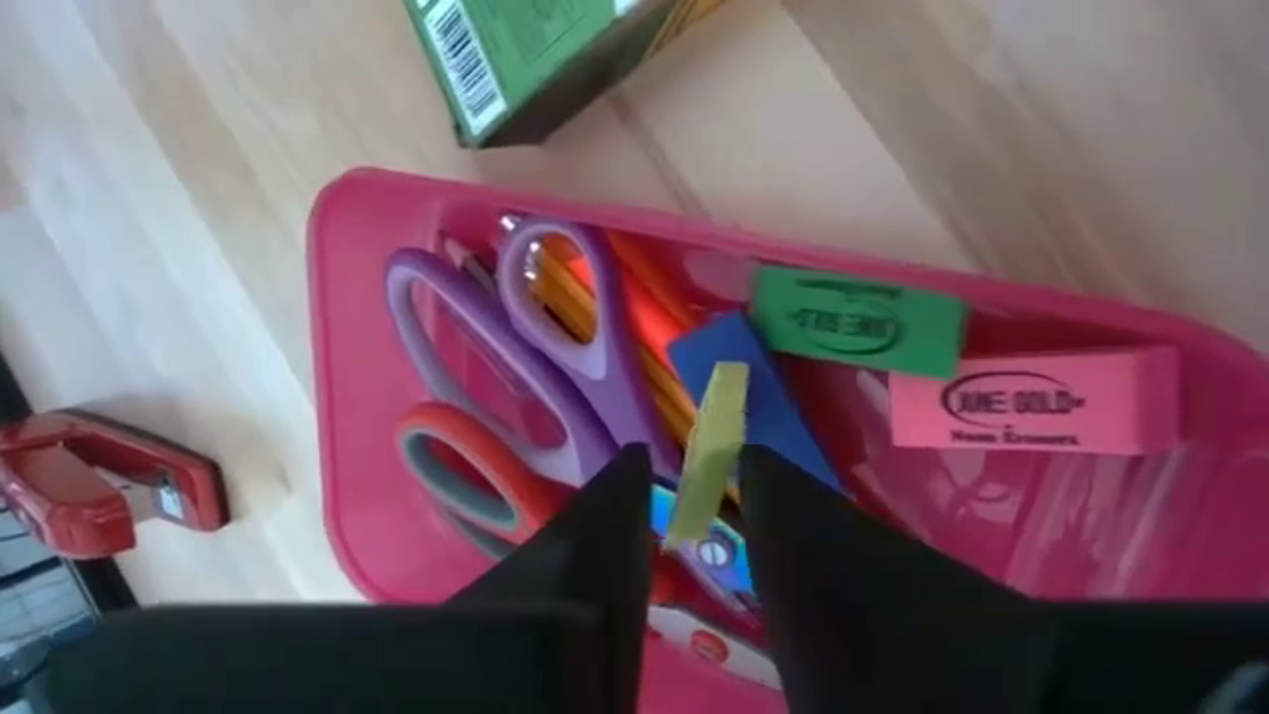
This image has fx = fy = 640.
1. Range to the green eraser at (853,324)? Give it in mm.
138 millimeters
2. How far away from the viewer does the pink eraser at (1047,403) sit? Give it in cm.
12.5 centimeters
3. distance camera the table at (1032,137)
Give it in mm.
124 millimeters
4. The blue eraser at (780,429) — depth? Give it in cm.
14.6 centimeters
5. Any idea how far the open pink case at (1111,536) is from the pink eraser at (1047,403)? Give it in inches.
1.3 inches
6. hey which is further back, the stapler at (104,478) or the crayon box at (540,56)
the stapler
